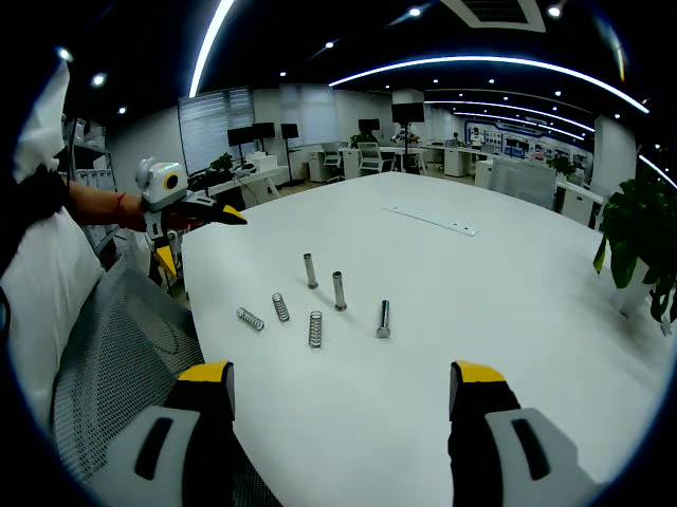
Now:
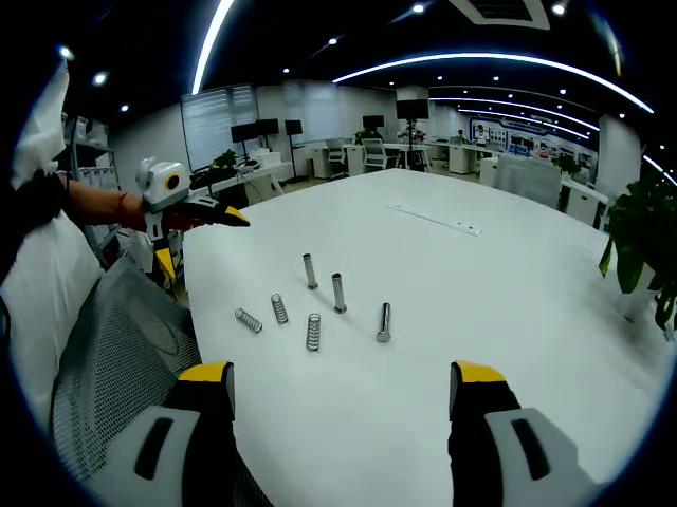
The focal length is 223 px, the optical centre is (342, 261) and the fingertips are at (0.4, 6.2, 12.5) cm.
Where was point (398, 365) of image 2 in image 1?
[398, 363]
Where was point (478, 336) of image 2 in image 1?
[475, 334]
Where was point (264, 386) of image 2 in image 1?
[267, 383]
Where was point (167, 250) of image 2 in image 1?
[168, 248]
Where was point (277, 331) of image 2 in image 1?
[279, 329]
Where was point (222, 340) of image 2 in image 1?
[224, 339]
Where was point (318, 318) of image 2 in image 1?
[320, 315]
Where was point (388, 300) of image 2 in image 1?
[387, 298]
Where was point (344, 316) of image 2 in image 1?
[344, 314]
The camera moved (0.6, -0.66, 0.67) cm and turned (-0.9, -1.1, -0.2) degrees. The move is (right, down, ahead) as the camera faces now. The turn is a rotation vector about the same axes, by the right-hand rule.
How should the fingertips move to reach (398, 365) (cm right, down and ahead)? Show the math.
Match in image 1: (398, 363)
Lens distortion: small
With the camera's turn undone = (398, 363) rotated by (0.9, 1.1, 0.2) degrees = (402, 359)
Parallax in y = 359 − 365 = -6 px, too small to triangulate
Estimated depth ≈ 22.2 cm
Right of the camera ≈ 6.1 cm
Down from the camera ≈ 11.5 cm
From the fingertips = (right, down, depth) − fingertips = (6.1, 11.5, 22.2) − (0.4, 6.2, 12.5) = (5.7, 5.3, 9.7) cm
Between the fingers? no
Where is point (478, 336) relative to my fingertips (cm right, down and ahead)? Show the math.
Match in image 1: (475, 334)
Lens distortion: too large to triangulate
Estimated depth ≈ 23.4 cm
Right of the camera ≈ 17.2 cm
Down from the camera ≈ 9.5 cm
From the fingertips = (right, down, depth) − fingertips = (17.2, 9.5, 23.4) − (0.4, 6.2, 12.5) = (16.8, 3.3, 10.9) cm
Between the fingers? no
